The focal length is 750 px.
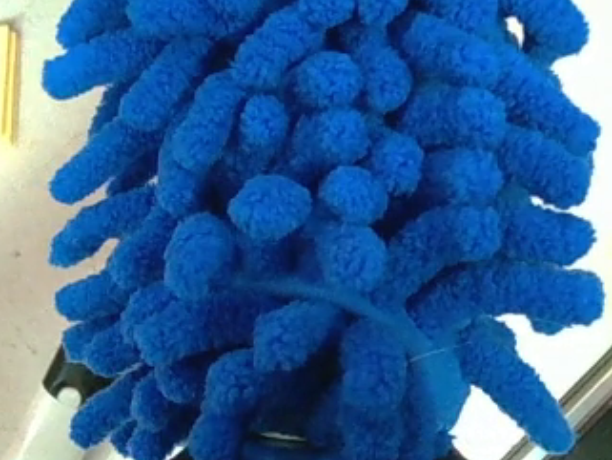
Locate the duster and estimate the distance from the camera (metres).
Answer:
(330, 168), 0.101 metres

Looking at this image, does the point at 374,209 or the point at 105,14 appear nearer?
the point at 374,209

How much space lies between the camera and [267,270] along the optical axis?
102mm

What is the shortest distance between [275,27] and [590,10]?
31.3cm

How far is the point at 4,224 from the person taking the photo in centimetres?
32.7

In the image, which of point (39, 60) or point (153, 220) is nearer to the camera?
point (153, 220)

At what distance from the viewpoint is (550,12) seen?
0.364 feet

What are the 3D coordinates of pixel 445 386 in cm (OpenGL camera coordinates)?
(2.0, -2.3, -10.7)

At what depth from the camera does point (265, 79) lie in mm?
102

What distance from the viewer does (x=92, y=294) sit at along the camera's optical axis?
0.118 metres

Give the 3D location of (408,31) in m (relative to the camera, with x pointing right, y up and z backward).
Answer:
(0.014, 0.027, -0.105)

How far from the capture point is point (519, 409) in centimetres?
11.0

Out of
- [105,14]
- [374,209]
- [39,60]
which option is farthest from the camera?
[39,60]

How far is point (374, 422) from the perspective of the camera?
0.319 feet

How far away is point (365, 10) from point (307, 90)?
14 mm

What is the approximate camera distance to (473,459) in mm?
315

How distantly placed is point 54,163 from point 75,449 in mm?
125

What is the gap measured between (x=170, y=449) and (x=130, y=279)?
28mm
